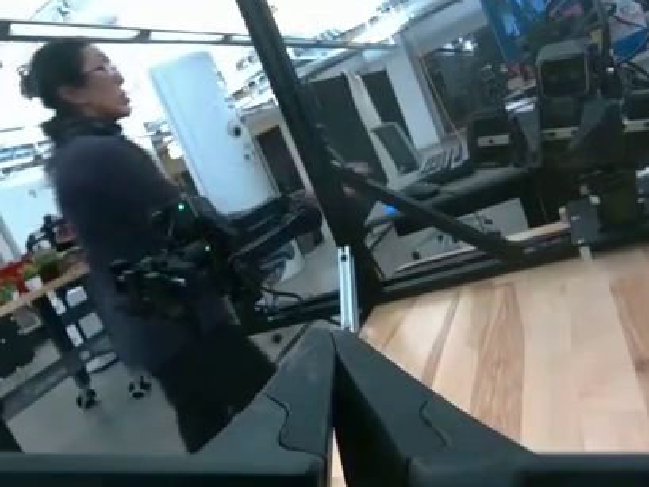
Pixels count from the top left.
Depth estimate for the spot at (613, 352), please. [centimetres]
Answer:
47.4 centimetres
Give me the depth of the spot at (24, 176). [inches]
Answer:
173.8 inches
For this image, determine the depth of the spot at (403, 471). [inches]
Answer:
2.5 inches
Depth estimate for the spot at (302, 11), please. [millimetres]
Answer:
4917 millimetres
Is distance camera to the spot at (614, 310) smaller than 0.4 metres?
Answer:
Nope
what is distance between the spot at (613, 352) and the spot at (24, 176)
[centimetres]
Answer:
496.8 centimetres
